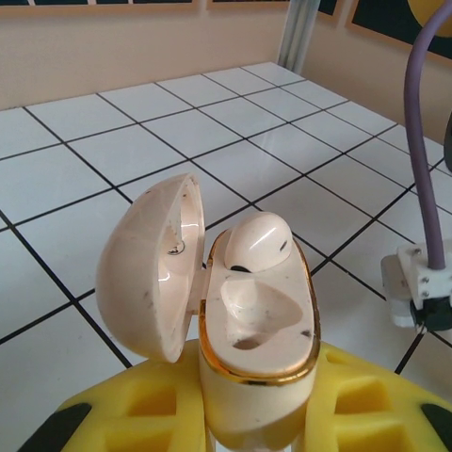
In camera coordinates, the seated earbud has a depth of 3.2 inches.
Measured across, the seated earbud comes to 0.6 inches.
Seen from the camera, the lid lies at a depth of 2.6 inches.
